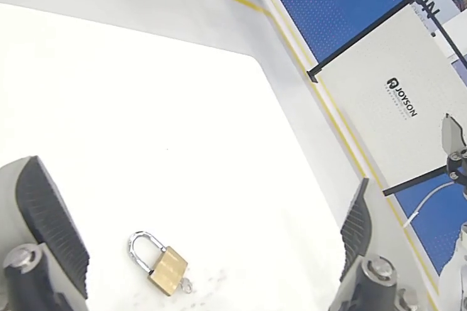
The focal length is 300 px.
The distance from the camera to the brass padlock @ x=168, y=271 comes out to thirty-four centimetres.
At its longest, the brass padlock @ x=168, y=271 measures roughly ten centimetres.
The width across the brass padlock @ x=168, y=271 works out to four centimetres.
